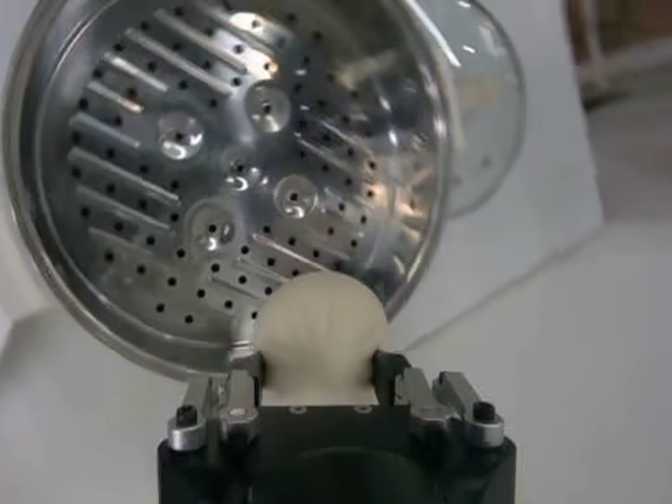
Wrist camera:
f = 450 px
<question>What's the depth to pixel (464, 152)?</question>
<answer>621 mm</answer>
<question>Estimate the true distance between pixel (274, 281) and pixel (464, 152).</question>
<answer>366 mm</answer>
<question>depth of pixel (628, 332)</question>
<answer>522 mm</answer>
